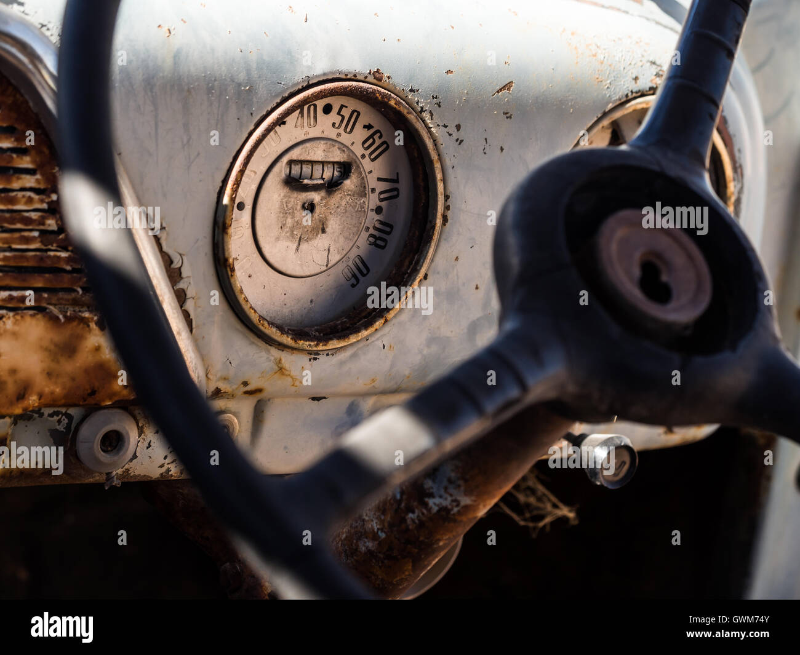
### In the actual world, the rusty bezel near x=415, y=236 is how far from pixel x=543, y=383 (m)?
0.218 meters.

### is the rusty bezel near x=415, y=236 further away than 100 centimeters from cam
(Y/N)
N.

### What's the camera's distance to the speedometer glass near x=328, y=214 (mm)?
601 millimeters.

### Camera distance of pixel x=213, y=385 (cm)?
58.8 centimeters.

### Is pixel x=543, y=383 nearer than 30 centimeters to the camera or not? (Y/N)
N.

